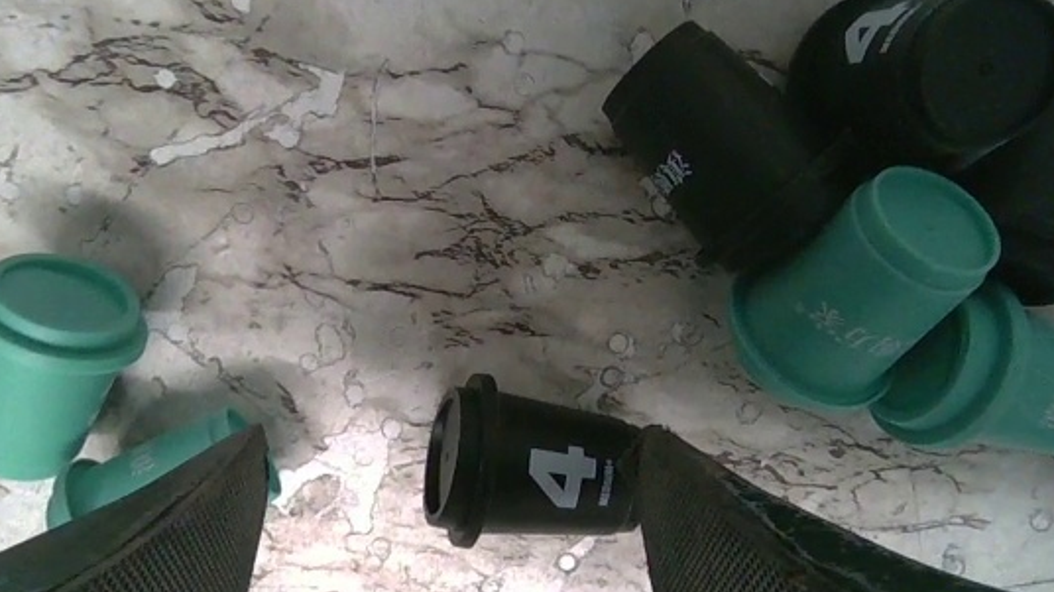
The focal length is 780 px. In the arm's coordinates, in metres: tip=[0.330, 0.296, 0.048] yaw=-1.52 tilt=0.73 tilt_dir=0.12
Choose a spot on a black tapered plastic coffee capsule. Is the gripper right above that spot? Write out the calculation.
Black tapered plastic coffee capsule: at (936, 77)
Going straight down, the gripper lands at: (438, 436)
Offset right in the image ≈ 0.083 m
Offset up in the image ≈ 0.066 m
Image right, in the arm's axes = (cos(yaw), sin(yaw)) = (cos(-1.52), sin(-1.52)) = (0.051, -0.999)
Image up, in the arm's axes = (-sin(yaw), cos(yaw)) = (0.999, 0.051)
Move = offset right × image right + offset up × image up = 0.083 × (0.051, -0.999) + 0.066 × (0.999, 0.051) = (0.070, -0.080) m
New position = tip + move = (0.330, 0.296) + (0.070, -0.080) = (0.400, 0.216) m
Distance to move = √(0.070² + (-0.080)²) = 0.106 m
Lined up (within 0.02 m)? 0.106 ≥ 0.02, so no
